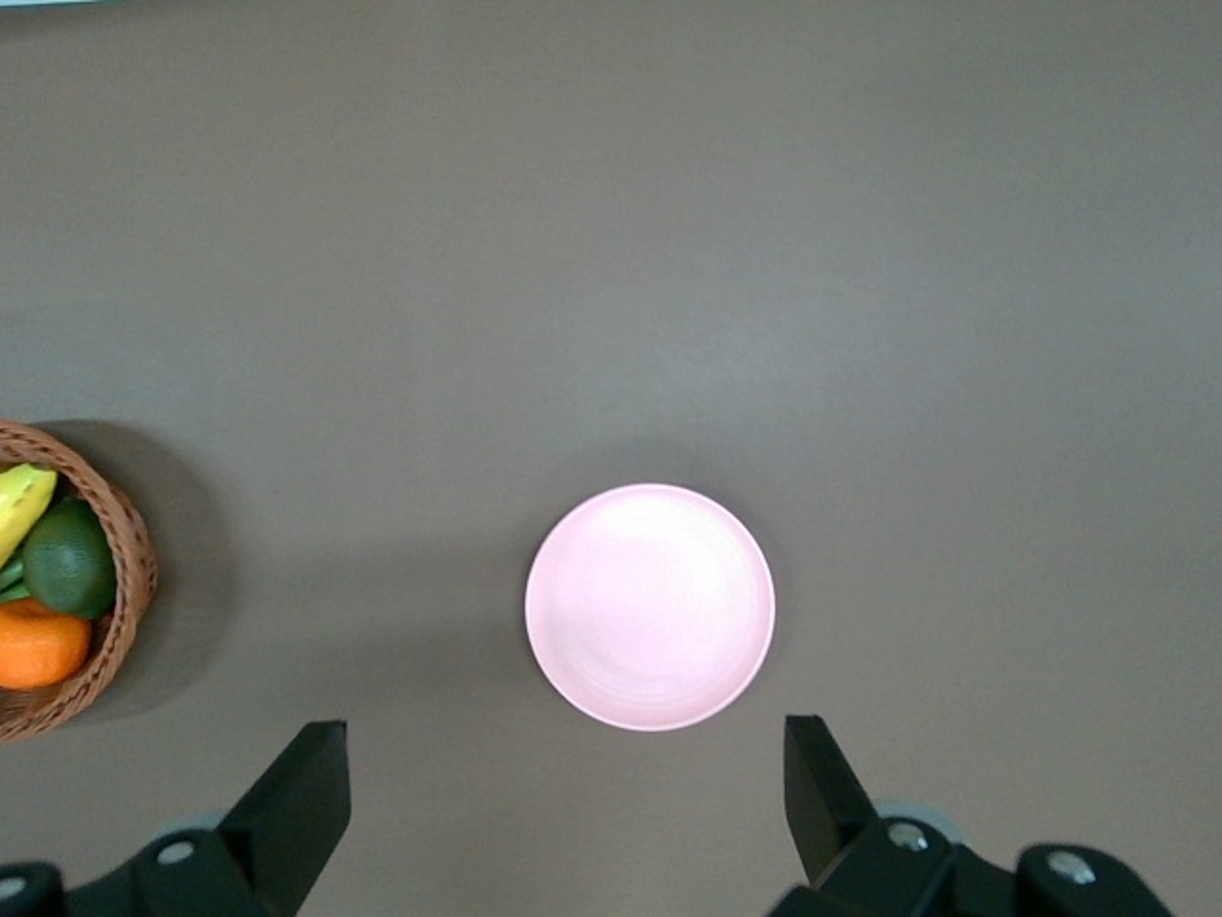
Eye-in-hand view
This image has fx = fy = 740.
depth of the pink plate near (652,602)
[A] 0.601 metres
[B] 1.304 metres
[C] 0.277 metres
[A]
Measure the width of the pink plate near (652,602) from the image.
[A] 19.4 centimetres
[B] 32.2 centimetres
[A]
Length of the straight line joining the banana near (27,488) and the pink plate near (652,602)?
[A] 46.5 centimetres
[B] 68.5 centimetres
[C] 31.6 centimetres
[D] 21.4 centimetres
[A]
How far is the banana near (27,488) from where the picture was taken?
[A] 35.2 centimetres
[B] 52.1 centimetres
[B]
